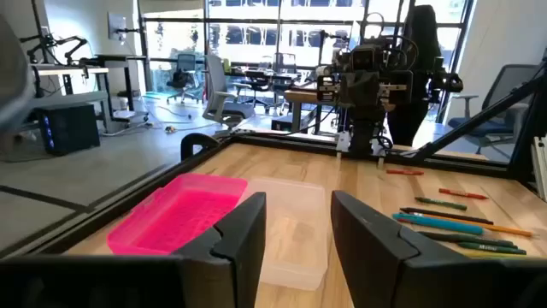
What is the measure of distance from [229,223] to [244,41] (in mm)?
4460

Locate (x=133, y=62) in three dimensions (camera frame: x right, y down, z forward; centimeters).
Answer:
(-228.6, -151.4, 443.7)

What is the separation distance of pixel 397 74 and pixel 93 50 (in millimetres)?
4811

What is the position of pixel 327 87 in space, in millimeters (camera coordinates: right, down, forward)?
(112, -147, 591)

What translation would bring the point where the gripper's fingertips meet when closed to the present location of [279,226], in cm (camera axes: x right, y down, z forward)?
(-0.4, 8.8, 31.6)

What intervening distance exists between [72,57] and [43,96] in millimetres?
741

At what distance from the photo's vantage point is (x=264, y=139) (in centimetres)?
81.3

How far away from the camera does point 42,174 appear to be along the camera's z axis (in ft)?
8.354

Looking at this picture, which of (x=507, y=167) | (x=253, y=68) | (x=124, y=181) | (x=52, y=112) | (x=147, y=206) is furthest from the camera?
(x=253, y=68)

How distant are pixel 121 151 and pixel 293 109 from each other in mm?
2226

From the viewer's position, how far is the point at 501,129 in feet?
9.368

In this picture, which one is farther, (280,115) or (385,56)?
(280,115)

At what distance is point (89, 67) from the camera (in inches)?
139.49

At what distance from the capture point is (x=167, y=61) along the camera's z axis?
14.942 feet

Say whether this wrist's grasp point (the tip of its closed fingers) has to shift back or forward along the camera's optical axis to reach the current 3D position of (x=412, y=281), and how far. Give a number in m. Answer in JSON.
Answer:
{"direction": "back", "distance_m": 0.055}

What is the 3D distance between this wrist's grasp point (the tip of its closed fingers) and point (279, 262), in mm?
266

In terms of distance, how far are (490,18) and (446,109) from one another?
1.152 meters

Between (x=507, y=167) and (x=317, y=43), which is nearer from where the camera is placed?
(x=507, y=167)

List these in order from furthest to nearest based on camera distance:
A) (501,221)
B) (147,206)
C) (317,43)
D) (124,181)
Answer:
(317,43), (124,181), (501,221), (147,206)

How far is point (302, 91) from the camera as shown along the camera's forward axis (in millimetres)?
2115

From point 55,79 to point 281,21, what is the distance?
2.988 m

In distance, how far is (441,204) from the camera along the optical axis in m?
0.516

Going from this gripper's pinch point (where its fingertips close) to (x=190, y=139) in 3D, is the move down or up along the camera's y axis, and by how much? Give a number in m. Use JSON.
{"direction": "up", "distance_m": 0.065}

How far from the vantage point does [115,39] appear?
4337mm

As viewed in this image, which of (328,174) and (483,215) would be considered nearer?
(483,215)

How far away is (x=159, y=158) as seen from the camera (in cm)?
306.7

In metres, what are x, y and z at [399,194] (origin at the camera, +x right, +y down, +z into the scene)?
(0.247, 0.075, 0.550)
